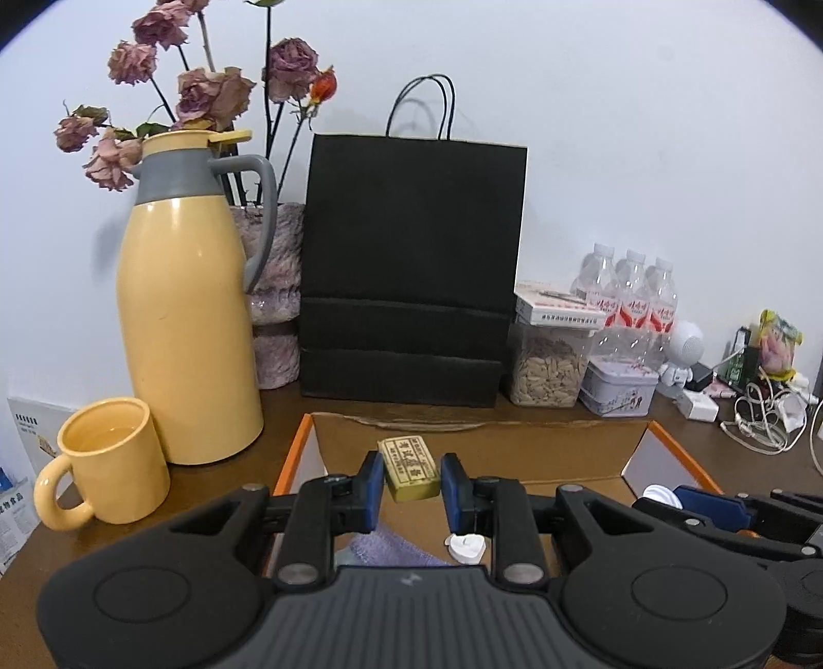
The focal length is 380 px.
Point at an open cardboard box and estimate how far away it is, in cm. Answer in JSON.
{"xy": [473, 443], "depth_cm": 32.5}
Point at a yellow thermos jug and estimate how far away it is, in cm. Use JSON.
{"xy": [185, 319], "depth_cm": 28.3}
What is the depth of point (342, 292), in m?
0.442
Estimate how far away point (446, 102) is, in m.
0.439
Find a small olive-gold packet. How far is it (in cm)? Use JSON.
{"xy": [409, 467], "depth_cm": 14.9}
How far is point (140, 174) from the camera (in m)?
0.248
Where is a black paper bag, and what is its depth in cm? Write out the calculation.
Pixel: (412, 268)
Endpoints: (301, 261), (515, 278)
Size in pixels = sqrt((515 - 301)^2 + (278 - 261)^2) = 215 px
True size: about 25.3 cm
Depth = focal length * true size / size in pixels = 380 * 25.3 / 215 = 44.7 cm
